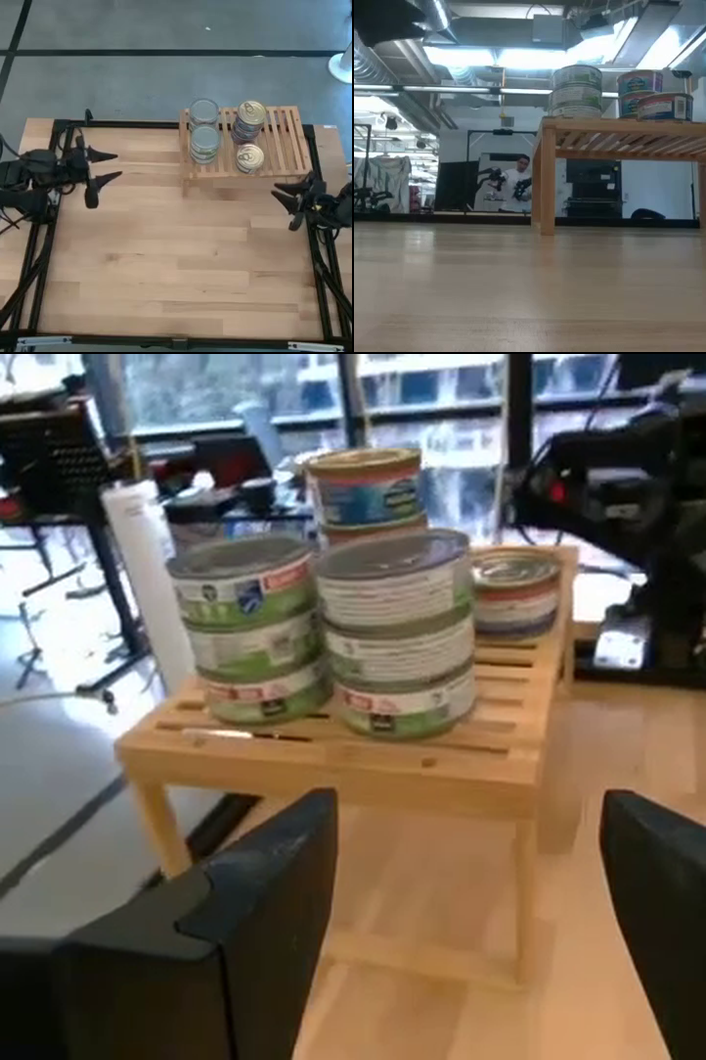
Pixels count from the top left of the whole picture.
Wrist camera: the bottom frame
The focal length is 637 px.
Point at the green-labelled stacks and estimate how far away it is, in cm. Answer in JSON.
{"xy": [240, 629], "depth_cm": 35.5}
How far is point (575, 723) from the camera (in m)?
0.655
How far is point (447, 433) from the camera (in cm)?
316.1
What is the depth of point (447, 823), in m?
0.544
